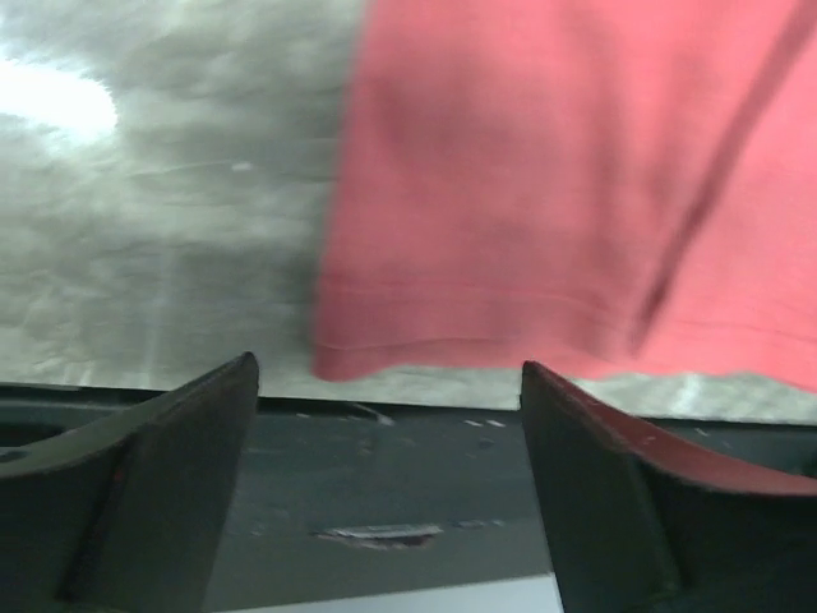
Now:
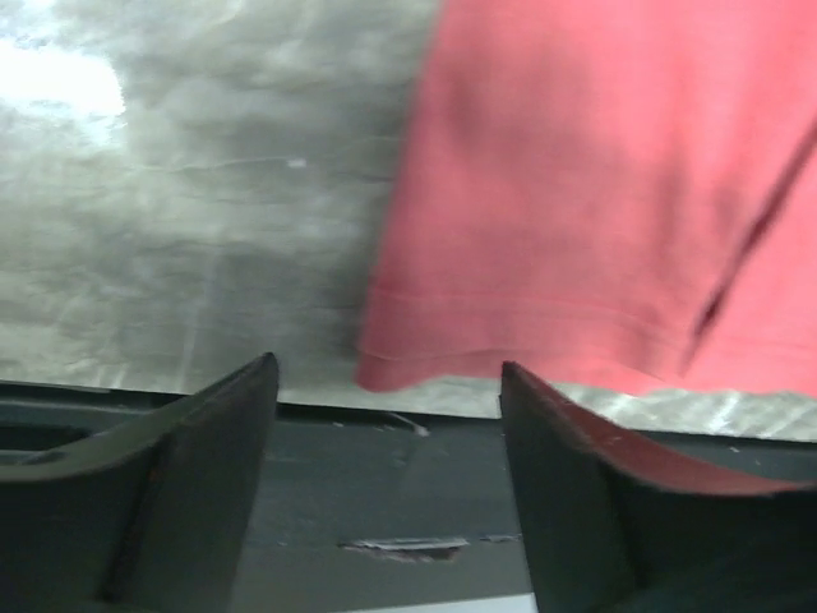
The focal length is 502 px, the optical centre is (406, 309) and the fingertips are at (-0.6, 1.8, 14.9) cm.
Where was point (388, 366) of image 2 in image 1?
[342, 357]
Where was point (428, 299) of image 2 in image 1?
[377, 291]
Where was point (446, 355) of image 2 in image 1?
[399, 345]
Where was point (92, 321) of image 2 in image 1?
[57, 321]
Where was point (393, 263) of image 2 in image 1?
[340, 258]
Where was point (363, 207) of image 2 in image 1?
[306, 206]
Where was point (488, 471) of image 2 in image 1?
[455, 459]
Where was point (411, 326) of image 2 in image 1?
[363, 317]
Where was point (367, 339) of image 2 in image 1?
[320, 331]
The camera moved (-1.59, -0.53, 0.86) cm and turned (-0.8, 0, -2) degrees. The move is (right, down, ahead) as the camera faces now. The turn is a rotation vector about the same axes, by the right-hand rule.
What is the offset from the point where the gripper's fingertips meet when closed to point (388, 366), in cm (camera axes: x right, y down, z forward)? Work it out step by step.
Same point in image 1: (342, 357)
Lens distortion: small
Without the rotation = (342, 357) rotated by (0.8, 0, 2) degrees = (341, 348)
Parallax in x = 341 − 388 = -47 px
Pixels from centre = 341 − 406 = -65 px
Depth = (focal length × move right − pixels from centre × move ahead) ÷ parallax = (502 × (-1.59) − (-65) × 0.86) ÷ (-47) = (-798.18 − (-55.9)) ÷ (-47) = -742.28 ÷ (-47) = 15.8 cm
Right of the camera = (x − centre x) × depth ÷ focal length = (388 − 406) × 15.8 ÷ 502 = -0.6 cm
Down from the camera = (y − centre y) × depth ÷ focal length = (366 − 309) × 15.8 ÷ 502 = 1.8 cm
Offset = (right, down, depth) − fingertips = (-0.6, 1.8, 15.8) − (-0.6, 1.8, 14.9) = (0.0, 0.0, 0.9) cm
Between the fingers? maybe
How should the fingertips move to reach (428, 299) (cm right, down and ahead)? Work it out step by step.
Same point in image 1: (377, 291)
Lens distortion: small
Without the rotation = (377, 291) rotated by (0.8, 0, 2) degrees = (378, 283)
Parallax in x = 378 − 428 = -50 px
Pixels from centre = 378 − 406 = -28 px
Depth = (focal length × move right − pixels from centre × move ahead) ÷ parallax = (502 × (-1.59) − (-28) × 0.86) ÷ (-50) = (-798.18 − (-24.08)) ÷ (-50) = -774.1 ÷ (-50) = 15.5 cm
Right of the camera = (x − centre x) × depth ÷ focal length = (428 − 406) × 15.5 ÷ 502 = 0.7 cm
Down from the camera = (y − centre y) × depth ÷ focal length = (299 − 309) × 15.5 ÷ 502 = -0.3 cm
Offset = (right, down, depth) − fingertips = (0.7, -0.3, 15.5) − (-0.6, 1.8, 14.9) = (1.3, -2.1, 0.6) cm
Between the fingers? no
